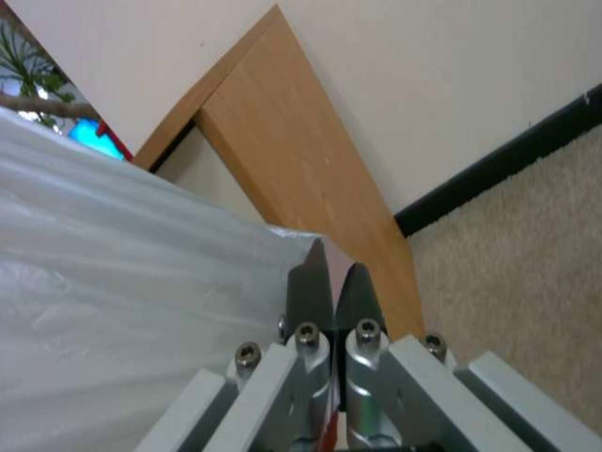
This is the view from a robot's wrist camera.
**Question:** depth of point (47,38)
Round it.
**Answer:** 60 cm.

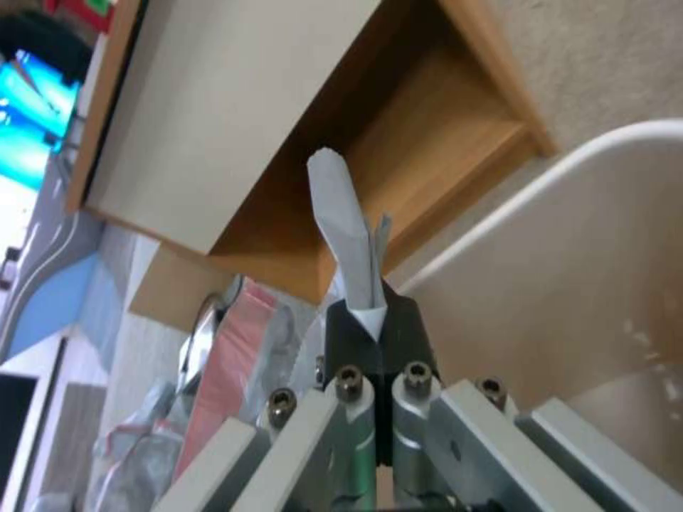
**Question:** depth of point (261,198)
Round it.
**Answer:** 60 cm.

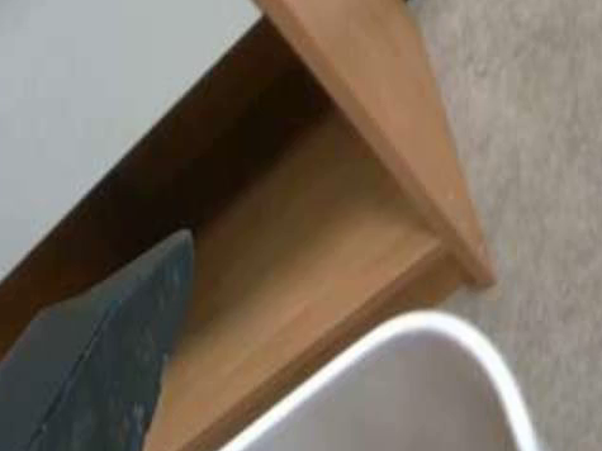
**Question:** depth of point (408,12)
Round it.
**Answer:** 72 cm.

